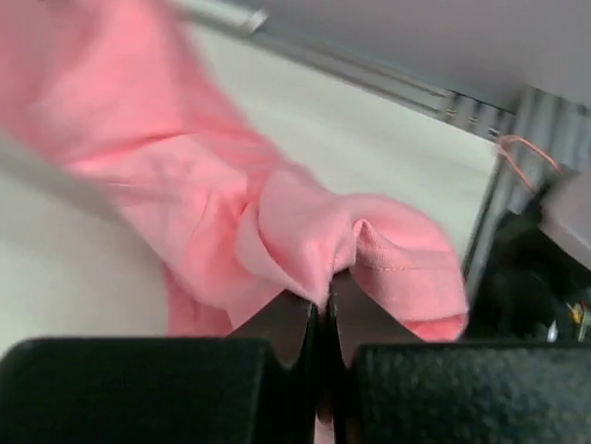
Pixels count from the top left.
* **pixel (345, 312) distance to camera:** 94 millimeters.
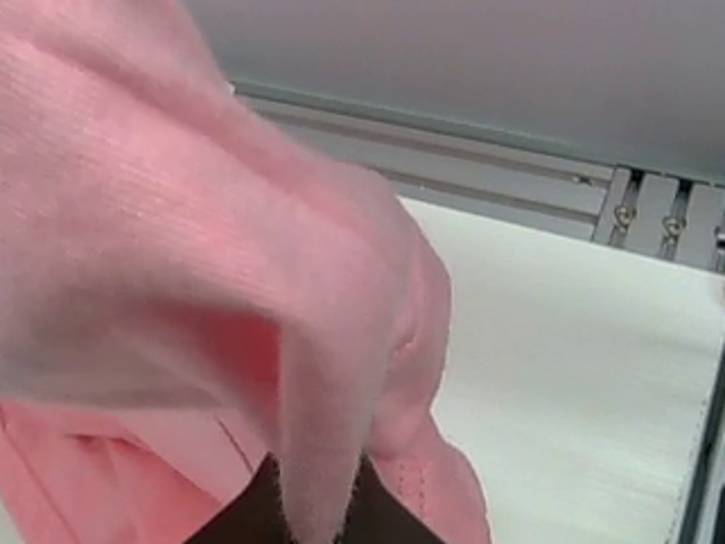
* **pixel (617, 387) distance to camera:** 472 millimeters.
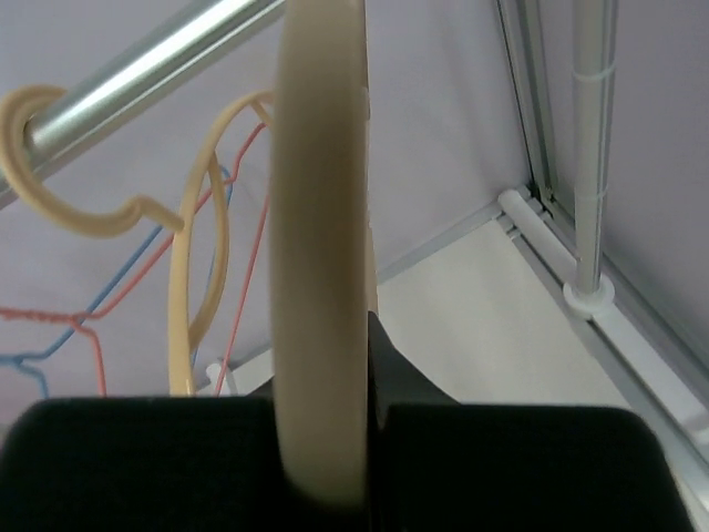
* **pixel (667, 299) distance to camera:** 497 millimeters.
